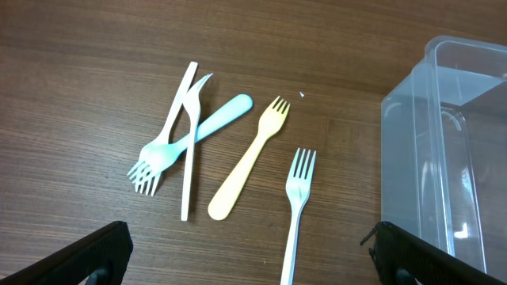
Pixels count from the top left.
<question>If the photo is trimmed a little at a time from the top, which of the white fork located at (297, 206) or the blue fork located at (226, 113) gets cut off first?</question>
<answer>The blue fork.</answer>
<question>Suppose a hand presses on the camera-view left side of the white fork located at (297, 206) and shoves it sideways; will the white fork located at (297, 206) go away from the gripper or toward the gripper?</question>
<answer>Away from the gripper.</answer>
